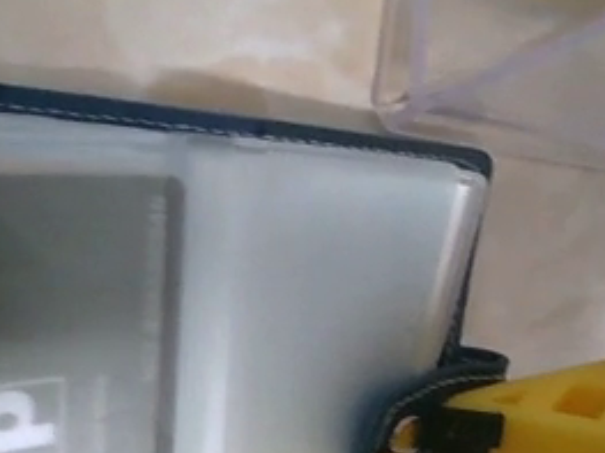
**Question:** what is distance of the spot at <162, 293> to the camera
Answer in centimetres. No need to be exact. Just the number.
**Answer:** 13

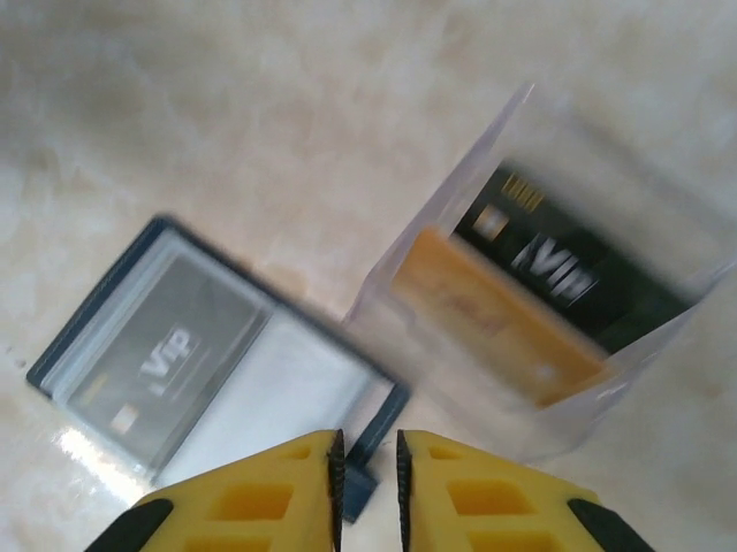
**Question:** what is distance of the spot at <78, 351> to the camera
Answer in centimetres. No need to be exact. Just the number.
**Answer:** 21

